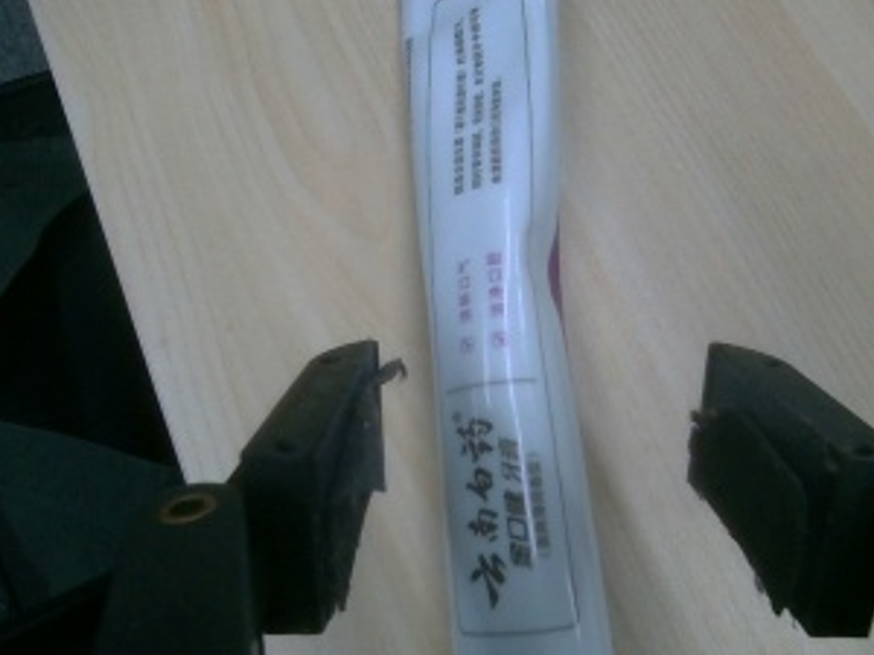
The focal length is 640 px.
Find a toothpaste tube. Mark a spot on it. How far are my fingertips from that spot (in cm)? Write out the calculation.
Where the fingertips would meet: at (532, 380), depth ≈ 11.2 cm
Toothpaste tube: at (499, 356), depth ≈ 11.9 cm
Forward = object depth - fingertip depth = 11.9 - 11.2 = 0.7 cm
Right of the fingertips ≈ -0.6 cm
Down from the fingertips ≈ -0.4 cm
Distance = sqrt(forward^2 + right^2 + down^2) = sqrt(0.7^2 + (-0.6)^2 + (-0.4)^2) = 1.0 cm
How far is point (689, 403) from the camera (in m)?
0.149
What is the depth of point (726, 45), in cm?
17.3
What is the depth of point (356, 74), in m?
0.170
